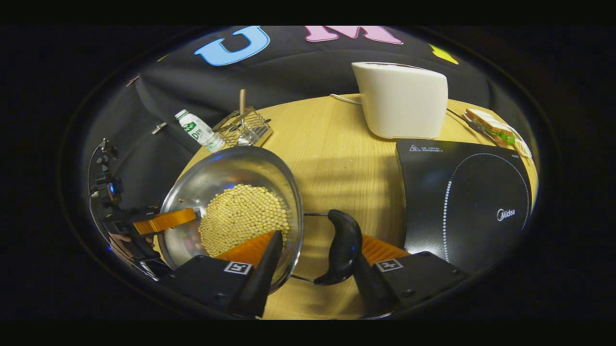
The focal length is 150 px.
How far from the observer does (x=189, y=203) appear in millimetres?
195

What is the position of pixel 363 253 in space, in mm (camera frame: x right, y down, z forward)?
(41, 58, 90)

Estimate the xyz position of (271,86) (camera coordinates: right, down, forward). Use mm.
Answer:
(-151, -458, 443)

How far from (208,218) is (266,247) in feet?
0.560

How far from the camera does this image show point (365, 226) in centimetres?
15.8

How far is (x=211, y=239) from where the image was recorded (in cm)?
17.8

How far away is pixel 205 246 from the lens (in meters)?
0.173

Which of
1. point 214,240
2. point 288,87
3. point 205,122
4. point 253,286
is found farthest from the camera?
point 205,122

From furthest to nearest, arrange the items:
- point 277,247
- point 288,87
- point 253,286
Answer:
point 288,87 > point 277,247 > point 253,286

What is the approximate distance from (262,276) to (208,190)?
215mm

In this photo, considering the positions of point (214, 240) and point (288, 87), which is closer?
point (214, 240)

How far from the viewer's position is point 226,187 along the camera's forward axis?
0.217m

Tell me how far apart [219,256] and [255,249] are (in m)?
0.033

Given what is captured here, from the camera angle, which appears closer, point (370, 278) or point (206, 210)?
point (370, 278)

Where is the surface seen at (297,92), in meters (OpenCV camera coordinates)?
(-0.045, -0.428, 0.470)

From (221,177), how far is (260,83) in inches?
20.23

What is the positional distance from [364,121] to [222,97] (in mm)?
749

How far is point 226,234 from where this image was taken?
0.584 feet

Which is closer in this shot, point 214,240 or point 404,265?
point 404,265

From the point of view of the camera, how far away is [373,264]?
2.75 inches

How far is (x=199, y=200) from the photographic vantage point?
20.6 cm

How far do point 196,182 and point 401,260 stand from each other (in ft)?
0.967

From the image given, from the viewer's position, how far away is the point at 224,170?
0.201 m
